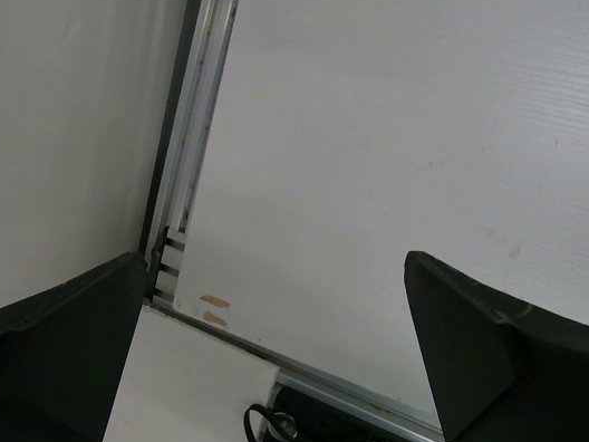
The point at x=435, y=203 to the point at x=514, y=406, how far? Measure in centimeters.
It's about 29.3 centimeters.
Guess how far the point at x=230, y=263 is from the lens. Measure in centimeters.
Close to 42.1 centimeters.
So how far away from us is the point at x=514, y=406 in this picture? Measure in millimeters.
It's roughly 79 millimeters from the lens.
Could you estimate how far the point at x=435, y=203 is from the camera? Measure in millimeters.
About 358 millimeters.
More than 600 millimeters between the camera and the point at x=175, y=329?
No
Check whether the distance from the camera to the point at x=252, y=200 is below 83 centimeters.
Yes
